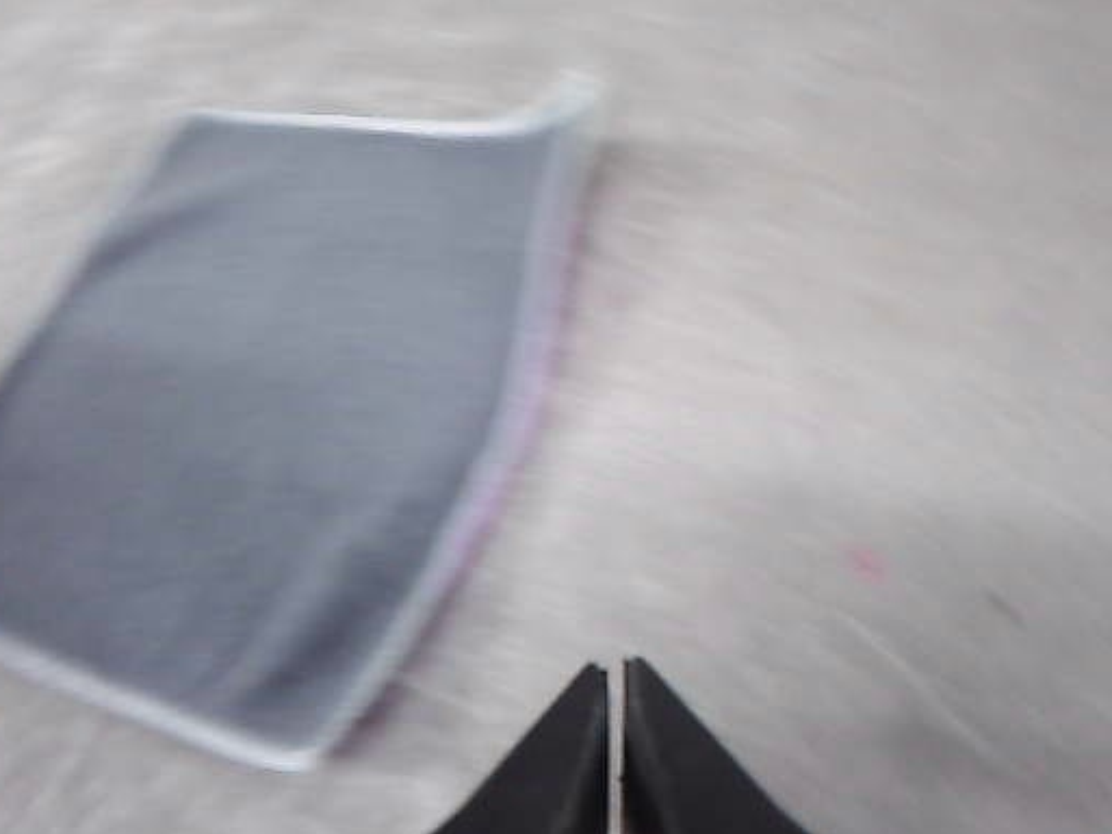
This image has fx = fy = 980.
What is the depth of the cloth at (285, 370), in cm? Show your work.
True size ≈ 25.8 cm
Edges: (74, 695), (450, 120)
Size in pixels = √((450 − 74)² + (695 − 120)²) = 687 px
Distance from the camera = focal length × true size ÷ size in pixels = 980 × 25.8 ÷ 687 = 36.8 cm
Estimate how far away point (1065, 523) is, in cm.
27.5
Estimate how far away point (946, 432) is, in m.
0.296
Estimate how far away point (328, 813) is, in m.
0.277
